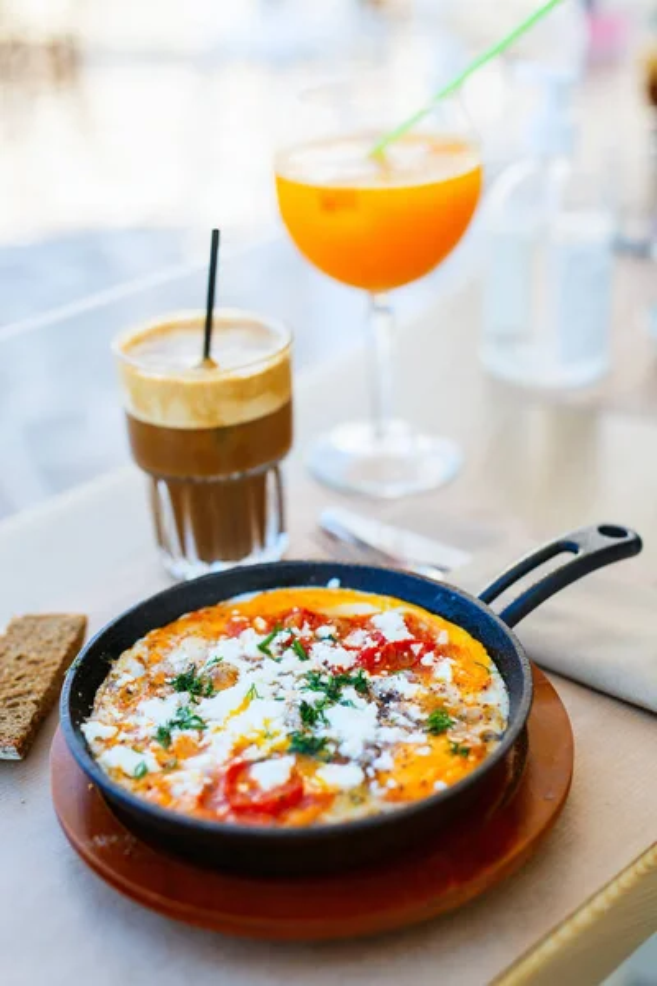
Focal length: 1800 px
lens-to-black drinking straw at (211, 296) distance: 82.8 cm
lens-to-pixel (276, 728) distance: 70.4 cm
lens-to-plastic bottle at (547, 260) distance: 106.8 cm
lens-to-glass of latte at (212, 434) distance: 86.0 cm
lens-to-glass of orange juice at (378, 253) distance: 95.6 cm
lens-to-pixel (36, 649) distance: 80.8 cm
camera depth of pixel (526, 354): 108.6 cm
